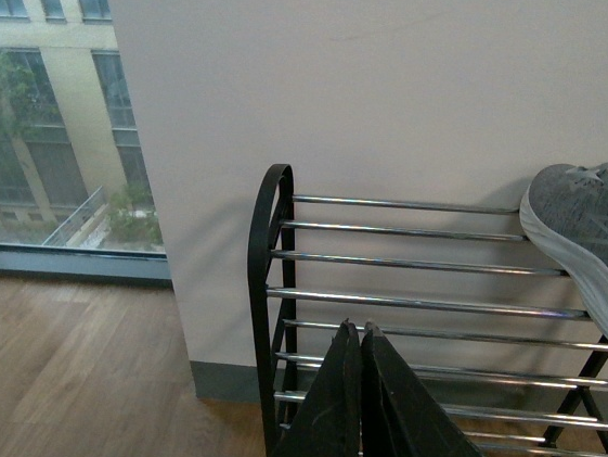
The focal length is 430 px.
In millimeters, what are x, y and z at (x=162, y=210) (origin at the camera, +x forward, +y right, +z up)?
(595, -192, 25)

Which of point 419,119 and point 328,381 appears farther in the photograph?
point 419,119

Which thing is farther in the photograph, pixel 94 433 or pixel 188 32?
pixel 94 433

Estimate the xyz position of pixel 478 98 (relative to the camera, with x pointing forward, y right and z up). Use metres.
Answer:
(0.463, 0.188, 0.140)

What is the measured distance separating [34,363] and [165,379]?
0.308 m

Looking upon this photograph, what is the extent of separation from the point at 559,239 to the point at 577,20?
0.214 m

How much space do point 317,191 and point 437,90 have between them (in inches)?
7.21

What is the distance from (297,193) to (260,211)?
17.4 cm

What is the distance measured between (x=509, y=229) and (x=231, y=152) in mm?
360

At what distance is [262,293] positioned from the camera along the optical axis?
1.275 feet

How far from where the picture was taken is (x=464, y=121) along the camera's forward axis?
18.82 inches

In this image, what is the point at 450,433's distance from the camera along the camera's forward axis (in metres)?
0.064

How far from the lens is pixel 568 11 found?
41.1 centimetres

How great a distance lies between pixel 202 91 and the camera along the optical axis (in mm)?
501

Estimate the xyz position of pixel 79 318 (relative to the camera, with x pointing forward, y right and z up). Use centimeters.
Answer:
(108.5, -55.9, -22.5)

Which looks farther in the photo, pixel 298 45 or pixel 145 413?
pixel 145 413

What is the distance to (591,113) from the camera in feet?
1.503

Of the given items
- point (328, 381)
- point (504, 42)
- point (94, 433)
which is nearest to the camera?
point (328, 381)

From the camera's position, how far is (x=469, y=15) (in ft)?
1.387

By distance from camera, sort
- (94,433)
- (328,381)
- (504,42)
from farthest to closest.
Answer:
(94,433) > (504,42) > (328,381)

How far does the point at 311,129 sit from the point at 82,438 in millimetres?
717

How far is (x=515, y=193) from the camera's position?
514 millimetres

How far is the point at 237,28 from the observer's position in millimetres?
459
